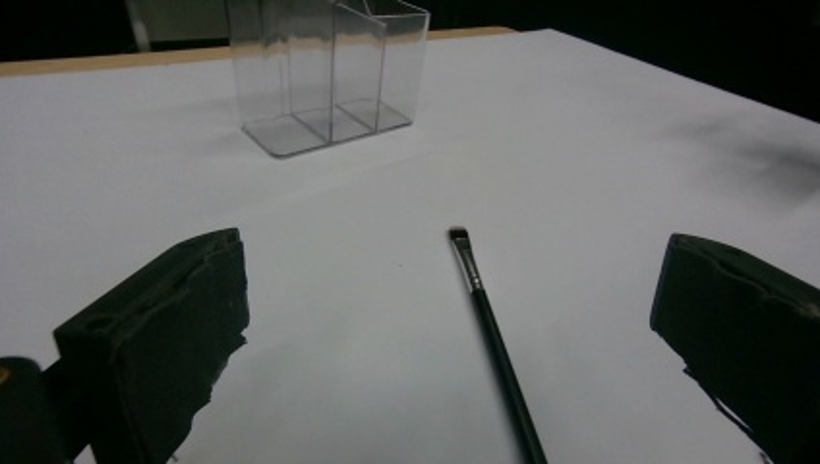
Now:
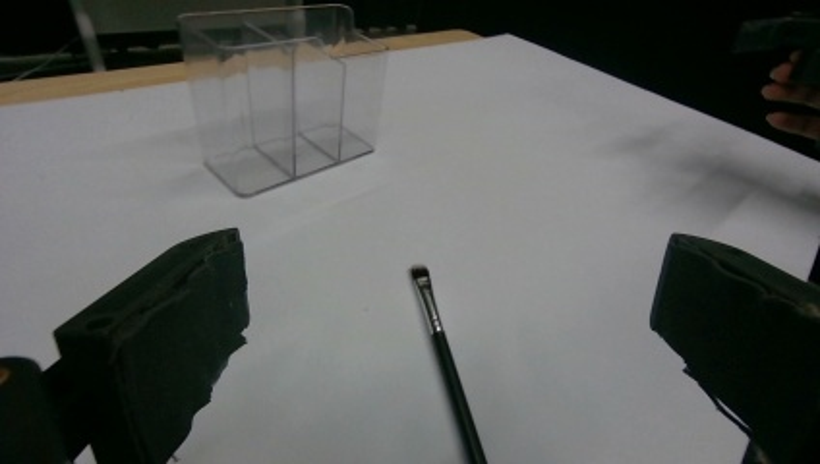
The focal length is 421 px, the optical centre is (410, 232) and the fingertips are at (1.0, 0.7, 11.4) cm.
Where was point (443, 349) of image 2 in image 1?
[485, 309]
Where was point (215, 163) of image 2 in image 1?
[252, 127]
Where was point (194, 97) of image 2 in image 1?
[236, 70]
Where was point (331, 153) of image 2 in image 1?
[368, 123]
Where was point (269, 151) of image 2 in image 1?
[306, 119]
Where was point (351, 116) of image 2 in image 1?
[389, 92]
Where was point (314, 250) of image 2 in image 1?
[347, 209]
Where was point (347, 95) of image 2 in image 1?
[385, 73]
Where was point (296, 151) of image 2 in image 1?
[333, 120]
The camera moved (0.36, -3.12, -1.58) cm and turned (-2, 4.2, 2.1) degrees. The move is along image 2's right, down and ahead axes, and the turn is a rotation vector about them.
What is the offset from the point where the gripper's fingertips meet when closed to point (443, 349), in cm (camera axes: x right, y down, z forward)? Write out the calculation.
Same point in image 1: (485, 309)
Lens distortion: small
With the camera's turn undone = (485, 309) rotated by (2, -4.2, -2.1) degrees = (456, 291)
Shift in y = 291 - 349 = -58 px
Pixels from centre = 291 - 232 = 59 px
Depth = (focal length * move down - pixels from centre * move ahead) / shift = (421 * (-3.12) - 59 * (-1.58)) / (-58) = (-1313.52 - (-93.22)) / (-58) = -1220.3 / (-58) = 21.0 cm
Right of the camera = (x - centre x) * depth / focal length = (443 - 410) * 21.0 / 421 = 1.6 cm
Down from the camera = (y - centre y) * depth / focal length = (349 - 232) * 21.0 / 421 = 5.8 cm
Offset = (right, down, depth) - fingertips = (1.6, 5.8, 21.0) - (1.0, 0.7, 11.4) = (0.6, 5.1, 9.6) cm
If I closed now, would that point be between the fingertips? no
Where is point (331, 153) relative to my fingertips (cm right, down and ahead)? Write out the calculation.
Same point in image 1: (368, 123)
Lens distortion: small
With the camera's turn undone = (368, 123) rotated by (2, -4.2, -2.1) degrees = (332, 108)
Shift in y = 108 - 153 = -45 px
Pixels from centre = 108 - 232 = -124 px
Depth = (focal length * move down - pixels from centre * move ahead) / shift = (421 * (-3.12) - (-124) * (-1.58)) / (-45) = (-1313.52 - 195.92) / (-45) = -1509.44 / (-45) = 33.5 cm
Right of the camera = (x - centre x) * depth / focal length = (331 - 410) * 33.5 / 421 = -6.3 cm
Down from the camera = (y - centre y) * depth / focal length = (153 - 232) * 33.5 / 421 = -6.3 cm
Offset = (right, down, depth) - fingertips = (-6.3, -6.3, 33.5) - (1.0, 0.7, 11.4) = (-7.3, -7.0, 22.1) cm
If I closed now, would that point be between the fingertips? no
